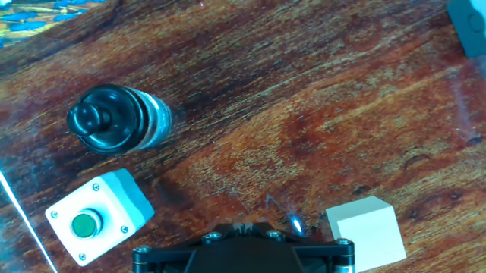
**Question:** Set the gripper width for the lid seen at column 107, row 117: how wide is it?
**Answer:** 6.2 centimeters

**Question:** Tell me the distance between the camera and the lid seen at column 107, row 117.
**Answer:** 28.8 centimeters

